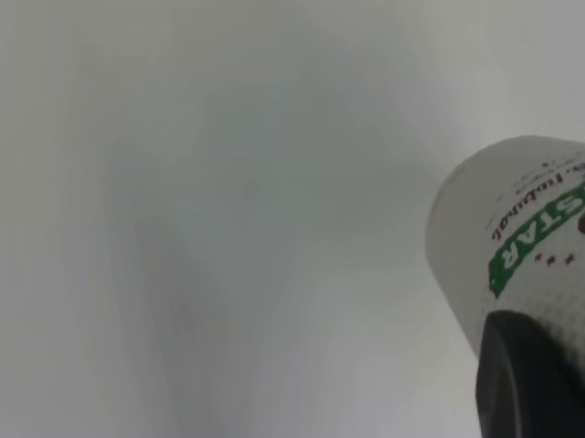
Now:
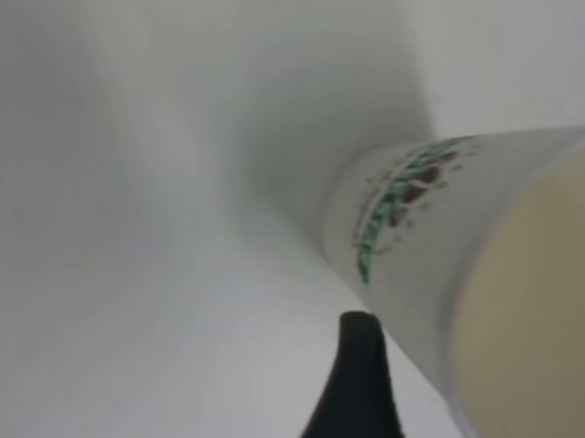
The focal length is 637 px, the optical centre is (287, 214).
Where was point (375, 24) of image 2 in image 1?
[443, 151]
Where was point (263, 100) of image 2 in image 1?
[358, 204]
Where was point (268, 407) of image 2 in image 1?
[361, 426]
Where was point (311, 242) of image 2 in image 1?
[394, 305]
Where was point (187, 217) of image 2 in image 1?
[305, 281]
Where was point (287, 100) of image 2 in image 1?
[376, 204]
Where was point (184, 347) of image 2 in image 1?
[301, 371]
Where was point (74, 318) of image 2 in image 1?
[232, 341]
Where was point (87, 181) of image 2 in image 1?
[243, 254]
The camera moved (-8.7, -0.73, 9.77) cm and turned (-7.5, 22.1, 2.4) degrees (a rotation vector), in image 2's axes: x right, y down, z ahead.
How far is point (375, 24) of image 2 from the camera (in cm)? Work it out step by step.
Match in image 1: (443, 151)
Lens distortion: small
Without the rotation = (443, 151) rotated by (7.5, -22.1, -2.4) degrees = (189, 65)
Disparity in x = 189 - 375 = -186 px
Pixels from centre = 189 - 287 = -98 px
Depth = (focal length × move right - pixels from centre × move ahead) / disparity = (637 × (-8.7) - (-98) × 9.77) / (-186) = (-5541.9 - (-957.46)) / (-186) = -4584.44 / (-186) = 24.6 cm
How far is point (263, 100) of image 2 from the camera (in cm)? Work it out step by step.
Match in image 1: (358, 204)
Lens distortion: small
Without the rotation = (358, 204) rotated by (7.5, -22.1, -2.4) degrees = (104, 119)
Disparity in x = 104 - 263 = -159 px
Pixels from centre = 104 - 287 = -183 px
Depth = (focal length × move right - pixels from centre × move ahead) / disparity = (637 × (-8.7) - (-183) × 9.77) / (-159) = (-5541.9 - (-1787.91)) / (-159) = -3753.99 / (-159) = 23.6 cm
